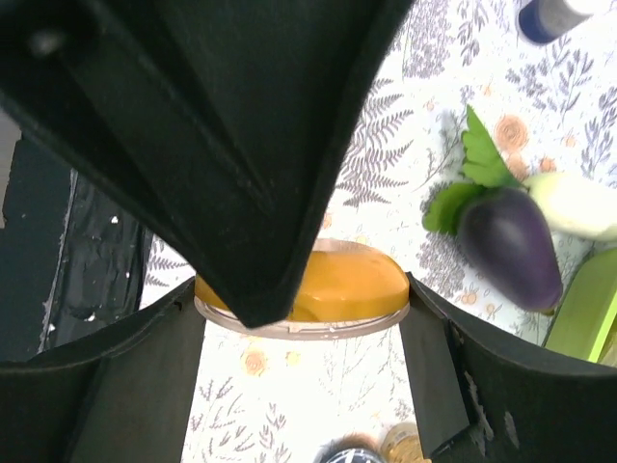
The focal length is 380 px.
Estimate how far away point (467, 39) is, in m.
0.391
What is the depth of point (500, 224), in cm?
32.3
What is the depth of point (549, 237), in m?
0.335
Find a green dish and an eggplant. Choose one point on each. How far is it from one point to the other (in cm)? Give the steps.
Green dish: at (588, 313), depth ≈ 34.9 cm
Eggplant: at (502, 233), depth ≈ 32.4 cm
Difference in the image plane ≈ 11.9 cm
Depth difference = 34.9 - 32.4 = 2.5 cm
Total distance = √(difference in the image plane² + depth difference²) = √(11.9² + 2.5²) = 12.2 cm
